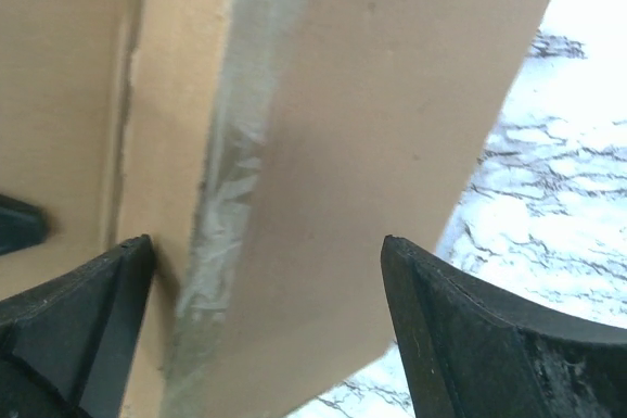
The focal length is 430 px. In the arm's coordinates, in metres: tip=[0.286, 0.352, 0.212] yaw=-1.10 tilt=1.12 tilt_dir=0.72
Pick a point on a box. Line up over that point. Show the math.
Box: pixel (196, 90)
Going straight down, the gripper lands at: (397, 262)
Offset right in the picture: about -0.001 m
Offset up in the picture: about 0.044 m
Picture right, in the arm's axes = (cos(yaw), sin(yaw)) = (cos(-1.10), sin(-1.10)) = (0.454, -0.891)
Picture up, in the arm's axes = (-sin(yaw), cos(yaw)) = (0.891, 0.454)
Move = offset right * picture right + offset up * picture up = -0.001 * (0.454, -0.891) + 0.044 * (0.891, 0.454) = (0.039, 0.021) m
Target = tip + move = (0.286, 0.352) + (0.039, 0.021) = (0.325, 0.373) m
Length of the move = sqrt(0.039^2 + 0.021^2) = 0.044 m
Already lined up (within 0.02 m)? 0.044 >= 0.02, so no
